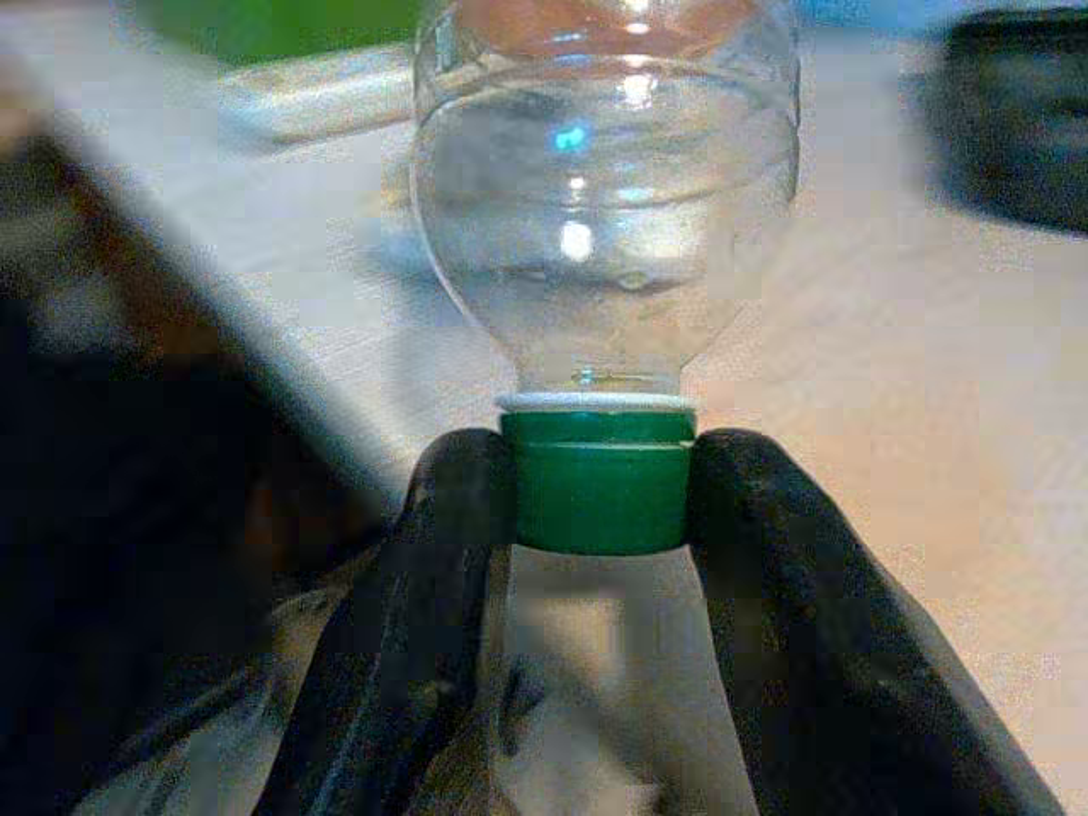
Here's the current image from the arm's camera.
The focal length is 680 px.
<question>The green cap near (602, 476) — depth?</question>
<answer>90 millimetres</answer>
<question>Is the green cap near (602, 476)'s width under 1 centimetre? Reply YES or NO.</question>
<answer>NO</answer>
